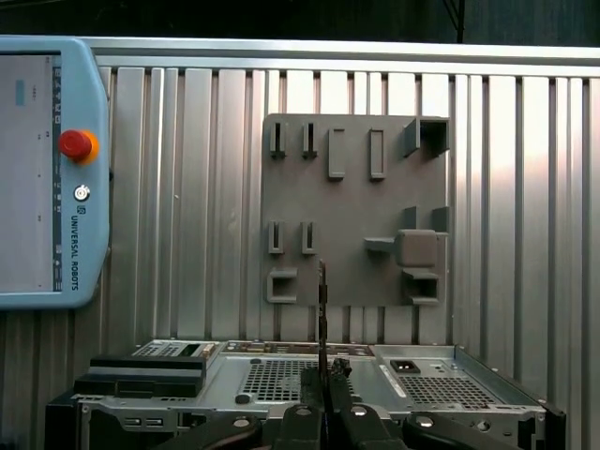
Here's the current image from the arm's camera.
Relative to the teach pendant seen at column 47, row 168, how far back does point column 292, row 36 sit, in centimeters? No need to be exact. 83 centimeters
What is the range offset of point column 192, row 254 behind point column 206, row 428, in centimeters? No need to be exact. 32 centimeters
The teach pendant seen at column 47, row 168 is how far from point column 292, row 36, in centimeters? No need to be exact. 104 centimeters
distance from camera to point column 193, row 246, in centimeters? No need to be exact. 42 centimeters
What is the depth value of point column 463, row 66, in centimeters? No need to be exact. 43 centimeters
